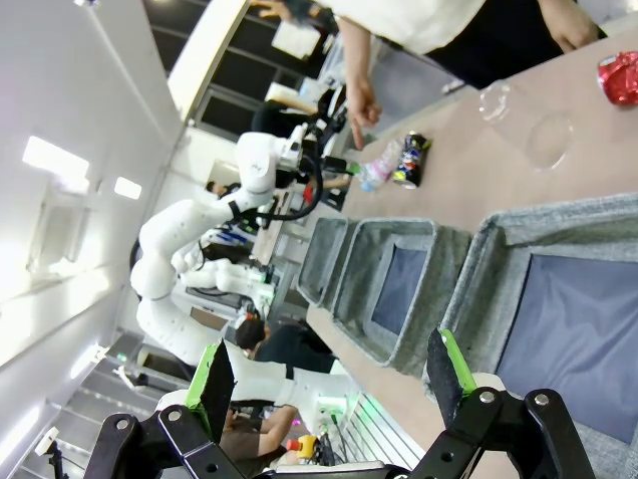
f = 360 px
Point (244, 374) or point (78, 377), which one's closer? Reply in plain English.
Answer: Of point (78, 377) and point (244, 374), nearest the camera position is point (244, 374).
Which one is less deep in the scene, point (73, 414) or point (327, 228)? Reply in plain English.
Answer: Point (73, 414) and point (327, 228) differ in depth, and the closer of them is point (327, 228).
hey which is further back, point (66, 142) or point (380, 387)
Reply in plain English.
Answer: Of point (66, 142) and point (380, 387), the camera is farther from point (66, 142).
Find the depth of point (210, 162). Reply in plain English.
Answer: From the lens, point (210, 162) is about 18.1 feet away.
